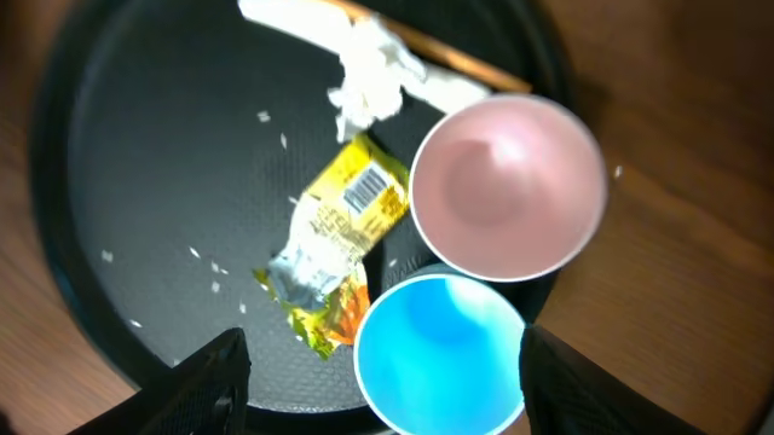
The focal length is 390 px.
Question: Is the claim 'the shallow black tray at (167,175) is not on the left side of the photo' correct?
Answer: no

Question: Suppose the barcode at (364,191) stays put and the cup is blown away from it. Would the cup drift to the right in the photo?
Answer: yes

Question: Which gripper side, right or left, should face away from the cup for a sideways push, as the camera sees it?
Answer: left

